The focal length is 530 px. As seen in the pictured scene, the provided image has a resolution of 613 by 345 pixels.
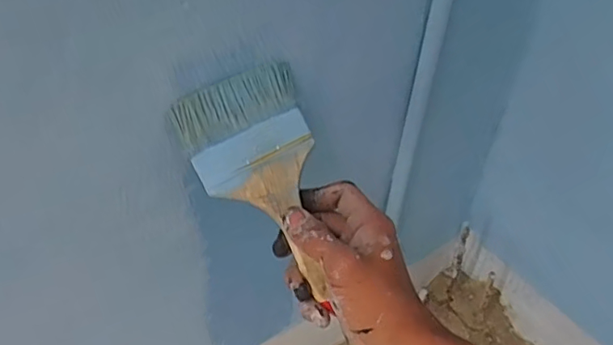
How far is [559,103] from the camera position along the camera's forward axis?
611 millimetres

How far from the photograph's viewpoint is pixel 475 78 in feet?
2.155

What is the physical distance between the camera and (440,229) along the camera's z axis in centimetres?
76.8

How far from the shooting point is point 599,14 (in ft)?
1.794

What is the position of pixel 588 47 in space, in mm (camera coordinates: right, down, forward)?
(299, -133, 567)

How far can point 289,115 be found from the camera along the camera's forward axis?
16.64 inches

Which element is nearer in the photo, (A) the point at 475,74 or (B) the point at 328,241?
(B) the point at 328,241

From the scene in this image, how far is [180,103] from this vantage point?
384 millimetres

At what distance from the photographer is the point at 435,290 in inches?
31.26

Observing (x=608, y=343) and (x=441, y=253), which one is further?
(x=441, y=253)

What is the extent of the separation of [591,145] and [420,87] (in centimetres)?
23.9

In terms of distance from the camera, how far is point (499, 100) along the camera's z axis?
650mm

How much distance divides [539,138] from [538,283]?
0.201 meters

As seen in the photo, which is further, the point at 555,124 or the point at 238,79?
the point at 555,124

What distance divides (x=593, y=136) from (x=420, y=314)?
366mm

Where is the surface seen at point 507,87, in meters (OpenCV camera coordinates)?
(0.240, -0.102, 0.637)

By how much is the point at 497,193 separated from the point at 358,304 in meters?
0.420

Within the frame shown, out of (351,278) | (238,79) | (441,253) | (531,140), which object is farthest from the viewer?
(441,253)

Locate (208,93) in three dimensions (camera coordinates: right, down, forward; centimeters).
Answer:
(-7.2, -5.8, 39.2)

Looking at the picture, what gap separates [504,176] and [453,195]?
0.253 ft

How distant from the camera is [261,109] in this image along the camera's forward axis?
16.27 inches

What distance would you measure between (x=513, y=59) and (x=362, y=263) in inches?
14.88

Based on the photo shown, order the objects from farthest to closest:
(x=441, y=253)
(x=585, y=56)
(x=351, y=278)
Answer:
(x=441, y=253), (x=585, y=56), (x=351, y=278)
